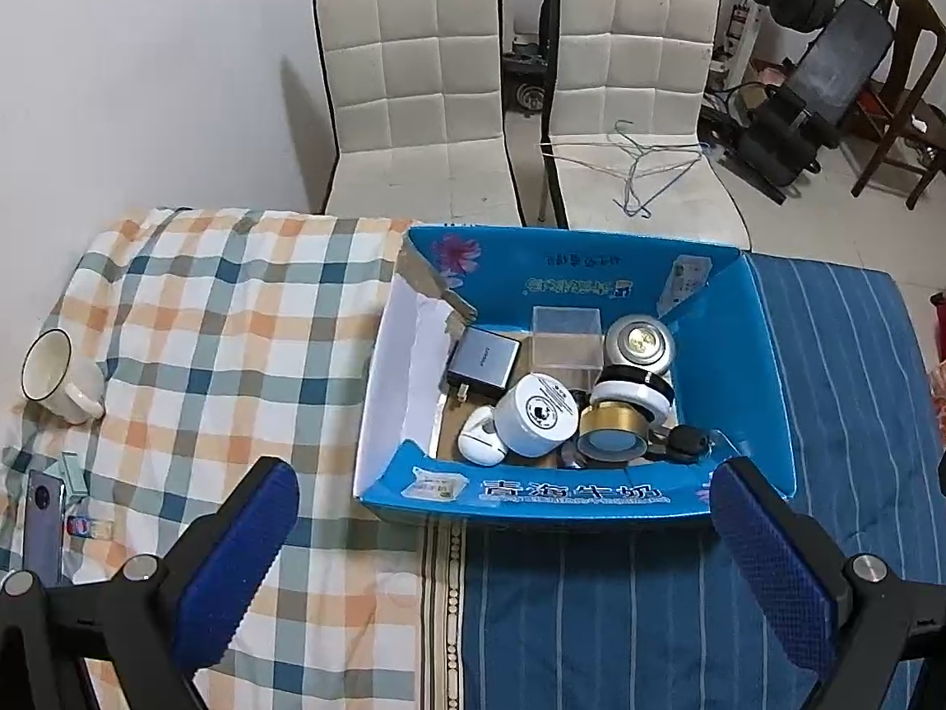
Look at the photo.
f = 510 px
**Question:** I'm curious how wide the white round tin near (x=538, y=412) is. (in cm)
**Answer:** 8.0 centimetres

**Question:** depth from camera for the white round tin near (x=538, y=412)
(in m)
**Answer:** 0.437 metres

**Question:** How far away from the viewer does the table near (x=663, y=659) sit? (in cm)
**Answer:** 36.4 centimetres

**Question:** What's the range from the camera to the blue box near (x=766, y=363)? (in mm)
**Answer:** 407 millimetres

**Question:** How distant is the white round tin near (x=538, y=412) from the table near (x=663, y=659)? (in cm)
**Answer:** 26.6 centimetres

